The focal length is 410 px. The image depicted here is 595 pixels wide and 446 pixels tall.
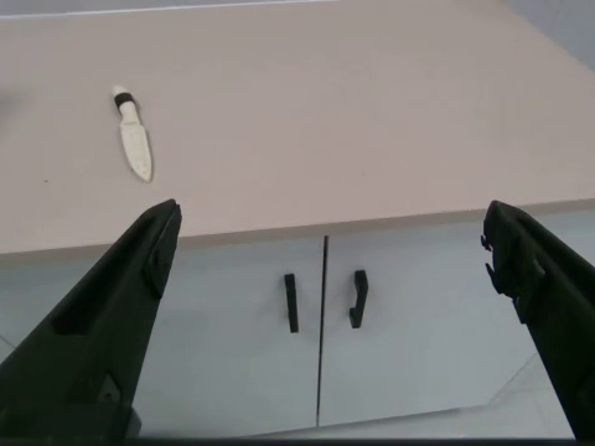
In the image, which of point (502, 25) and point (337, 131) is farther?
point (502, 25)

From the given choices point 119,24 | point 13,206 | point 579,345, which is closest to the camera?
point 579,345

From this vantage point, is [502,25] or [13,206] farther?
[502,25]

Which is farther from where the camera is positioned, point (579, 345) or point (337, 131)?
point (337, 131)

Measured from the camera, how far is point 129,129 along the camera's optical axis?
46.5 cm

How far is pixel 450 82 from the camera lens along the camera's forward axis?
0.539 m

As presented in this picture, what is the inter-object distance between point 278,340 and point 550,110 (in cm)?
46.7

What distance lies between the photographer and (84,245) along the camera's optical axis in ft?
1.195

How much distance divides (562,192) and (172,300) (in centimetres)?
43.9

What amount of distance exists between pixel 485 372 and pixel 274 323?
0.435 m

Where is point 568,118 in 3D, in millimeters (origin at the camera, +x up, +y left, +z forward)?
(129, -333, 484)

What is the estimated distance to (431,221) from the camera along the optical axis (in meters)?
0.392

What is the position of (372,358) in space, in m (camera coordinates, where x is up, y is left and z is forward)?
(-0.218, -0.121, 0.645)

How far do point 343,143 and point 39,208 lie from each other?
1.034ft

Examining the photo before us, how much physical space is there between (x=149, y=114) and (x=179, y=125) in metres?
0.046

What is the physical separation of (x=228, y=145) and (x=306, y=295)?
200 millimetres

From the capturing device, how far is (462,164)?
0.428m

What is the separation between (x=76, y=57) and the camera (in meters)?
0.582

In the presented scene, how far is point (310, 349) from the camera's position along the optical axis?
1.973ft

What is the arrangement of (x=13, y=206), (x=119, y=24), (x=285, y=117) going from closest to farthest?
(x=13, y=206) < (x=285, y=117) < (x=119, y=24)

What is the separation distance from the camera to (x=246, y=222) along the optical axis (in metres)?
0.381

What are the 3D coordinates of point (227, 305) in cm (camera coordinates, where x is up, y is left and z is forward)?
(-10.1, 8.5, 49.8)

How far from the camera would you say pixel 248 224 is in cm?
37.9
